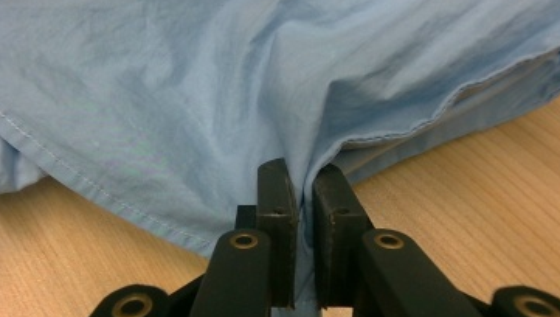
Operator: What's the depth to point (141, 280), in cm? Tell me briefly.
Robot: The distance from the camera to point (141, 280) is 13.0 cm.
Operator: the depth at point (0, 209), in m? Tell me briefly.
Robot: Point (0, 209) has a depth from the camera of 0.137 m.
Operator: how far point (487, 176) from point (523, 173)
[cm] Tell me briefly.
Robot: The segment joining point (487, 176) and point (523, 173) has a length of 1.6 cm.
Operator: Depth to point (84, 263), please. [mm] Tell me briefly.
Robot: Looking through the camera, point (84, 263) is about 131 mm away.
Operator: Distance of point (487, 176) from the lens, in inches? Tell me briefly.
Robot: Point (487, 176) lies at roughly 5.9 in from the camera.
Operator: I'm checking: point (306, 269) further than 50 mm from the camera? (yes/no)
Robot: Yes
